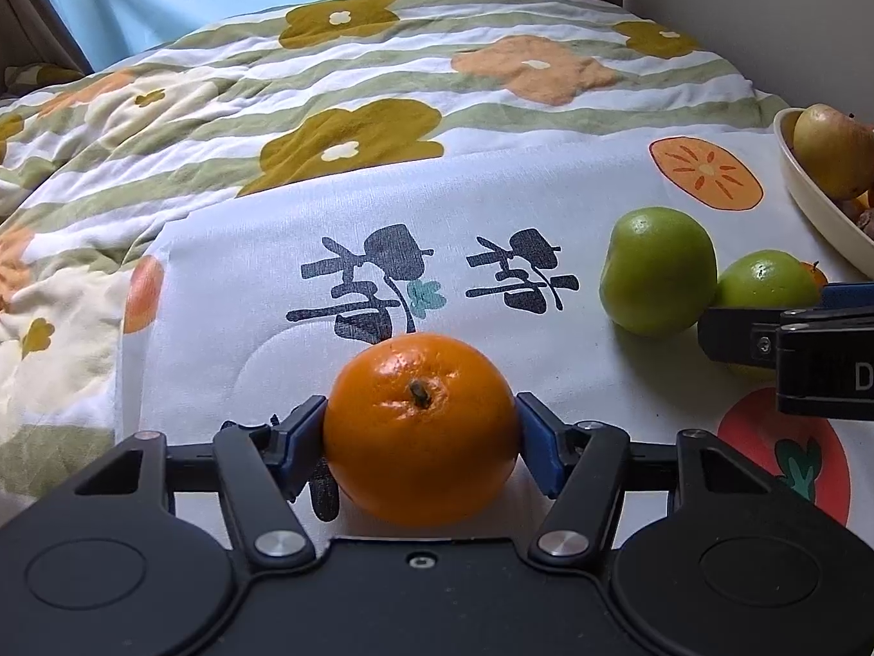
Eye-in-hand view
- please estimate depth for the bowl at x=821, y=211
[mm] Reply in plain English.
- Looking through the camera, the bowl at x=821, y=211 is about 213 millimeters away.
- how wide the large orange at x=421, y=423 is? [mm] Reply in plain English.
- To grasp the large orange at x=421, y=423, the gripper must open about 54 millimeters.
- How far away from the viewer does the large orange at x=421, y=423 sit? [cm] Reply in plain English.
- The large orange at x=421, y=423 sits 11.8 centimeters from the camera.
